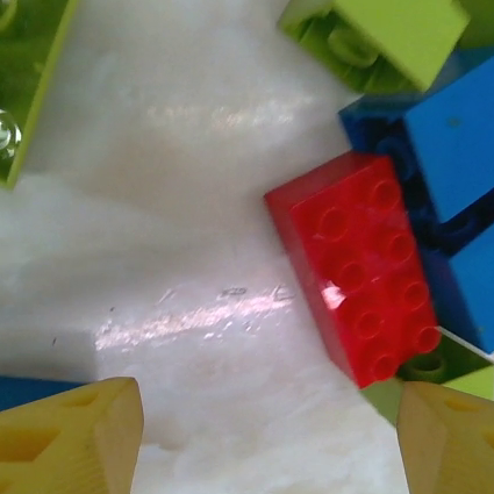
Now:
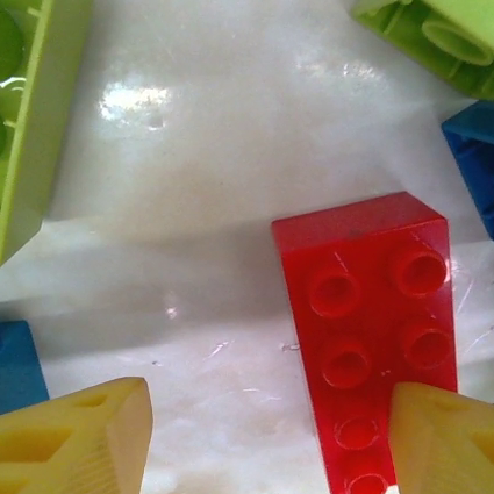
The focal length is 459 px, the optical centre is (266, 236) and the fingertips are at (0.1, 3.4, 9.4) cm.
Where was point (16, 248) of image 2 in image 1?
[19, 180]
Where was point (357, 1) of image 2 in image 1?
[282, 17]
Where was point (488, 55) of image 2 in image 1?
[372, 56]
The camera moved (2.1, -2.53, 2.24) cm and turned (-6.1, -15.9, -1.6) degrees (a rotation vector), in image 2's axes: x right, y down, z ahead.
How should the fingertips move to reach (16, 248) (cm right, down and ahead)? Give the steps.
In image 1: (19, 180)
Lens distortion: small
Without the rotation = (19, 180) rotated by (6.1, 15.9, 1.6) degrees = (164, 133)
Disparity in x = 164 - 16 = 148 px
Pixels from centre = 164 - 266 = -102 px
Depth = (focal length * move right - pixels from centre * move ahead) / disparity = (459 * 2.1 - (-102) * 2.24) / 148 = (963.9 - (-228.48)) / 148 = 1192.38 / 148 = 8.1 cm
Right of the camera = (x - centre x) * depth / focal length = (16 - 266) * 8.1 / 459 = -4.4 cm
Down from the camera = (y - centre y) * depth / focal length = (248 - 236) * 8.1 / 459 = 0.2 cm
From the fingertips = (right, down, depth) - fingertips = (-4.4, 0.2, 8.1) - (0.1, 3.4, 9.4) = (-4.5, -3.2, -1.3) cm
Between the fingers? no
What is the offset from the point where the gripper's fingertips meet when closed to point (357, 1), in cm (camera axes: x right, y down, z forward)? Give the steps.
In image 1: (282, 17)
Lens distortion: small
Without the rotation = (282, 17) rotated by (6.1, 15.9, 1.6) degrees = (427, -58)
Disparity in x = 427 - 357 = 70 px
Pixels from centre = 427 - 266 = 161 px
Depth = (focal length * move right - pixels from centre * move ahead) / disparity = (459 * 2.1 - 161 * 2.24) / 70 = (963.9 - 360.64) / 70 = 603.26 / 70 = 8.6 cm
Right of the camera = (x - centre x) * depth / focal length = (357 - 266) * 8.6 / 459 = 1.7 cm
Down from the camera = (y - centre y) * depth / focal length = (1 - 236) * 8.6 / 459 = -4.4 cm
From the fingertips = (right, down, depth) - fingertips = (1.7, -4.4, 8.6) - (0.1, 3.4, 9.4) = (1.6, -7.8, -0.8) cm
Between the fingers? no
